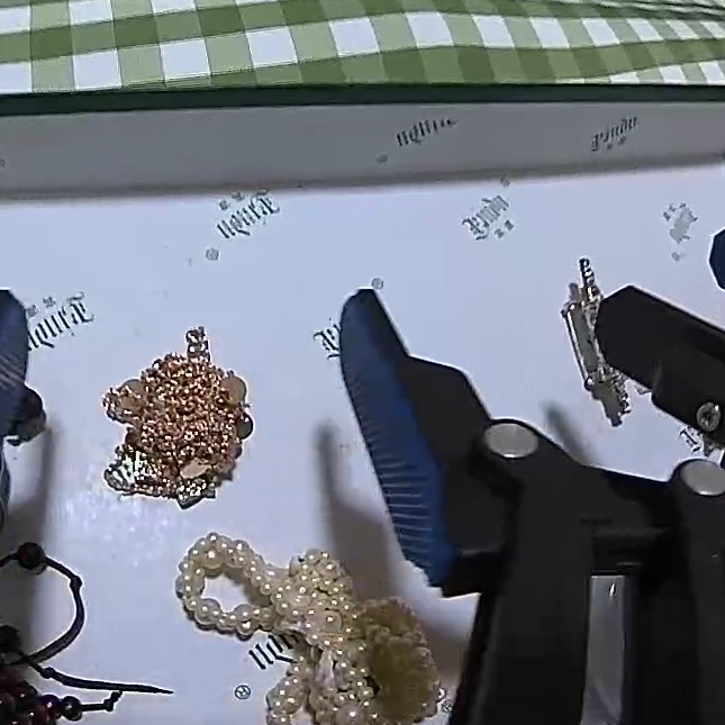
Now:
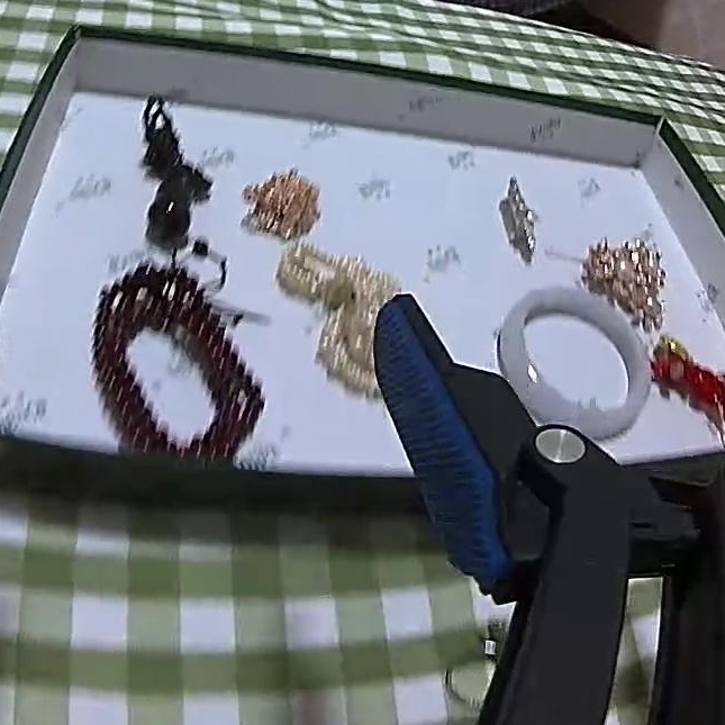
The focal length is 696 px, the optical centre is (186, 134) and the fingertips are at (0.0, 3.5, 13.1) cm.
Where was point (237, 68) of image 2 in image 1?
[90, 126]
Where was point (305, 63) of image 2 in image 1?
[209, 104]
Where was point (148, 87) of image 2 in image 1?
out of view
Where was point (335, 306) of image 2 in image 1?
[288, 643]
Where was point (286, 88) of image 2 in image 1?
[178, 144]
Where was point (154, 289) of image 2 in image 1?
out of view
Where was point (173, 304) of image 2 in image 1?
out of view
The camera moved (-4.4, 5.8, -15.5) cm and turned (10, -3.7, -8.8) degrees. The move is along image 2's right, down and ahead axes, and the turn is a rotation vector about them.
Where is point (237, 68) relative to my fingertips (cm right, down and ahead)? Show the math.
Same point in image 1: (90, 126)
Lens distortion: small
With the camera's turn undone = (90, 126) rotated by (-10, 3.7, 8.8) degrees = (128, 236)
Shift in y = 236 - 68 = 168 px
Pixels from centre = 236 - 134 = 102 px
Depth = (focal length * move down - pixels from centre * move ahead) / shift = (696 * 5.8 - 102 * (-15.5)) / 168 = (4036.8 - (-1581)) / 168 = 5617.8 / 168 = 33.4 cm
Right of the camera = (x - centre x) * depth / focal length = (237 - 186) * 33.4 / 696 = 2.4 cm
Down from the camera = (y - centre y) * depth / focal length = (68 - 134) * 33.4 / 696 = -3.2 cm
From the fingertips = (right, down, depth) - fingertips = (2.4, -3.2, 33.4) - (0.0, 3.5, 13.1) = (2.4, -6.7, 20.3) cm
Between the fingers? no
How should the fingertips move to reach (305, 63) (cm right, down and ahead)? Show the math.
Same point in image 1: (209, 104)
Lens distortion: small
With the camera's turn undone = (209, 104) rotated by (-10, 3.7, 8.8) degrees = (249, 233)
Shift in y = 233 - 63 = 170 px
Pixels from centre = 233 - 134 = 99 px
Depth = (focal length * move down - pixels from centre * move ahead) / shift = (696 * 5.8 - 99 * (-15.5)) / 170 = (4036.8 - (-1534.5)) / 170 = 5571.3 / 170 = 32.8 cm
Right of the camera = (x - centre x) * depth / focal length = (305 - 186) * 32.8 / 696 = 5.6 cm
Down from the camera = (y - centre y) * depth / focal length = (63 - 134) * 32.8 / 696 = -3.3 cm
From the fingertips = (right, down, depth) - fingertips = (5.6, -3.3, 32.8) - (0.0, 3.5, 13.1) = (5.6, -6.8, 19.7) cm
Between the fingers? no
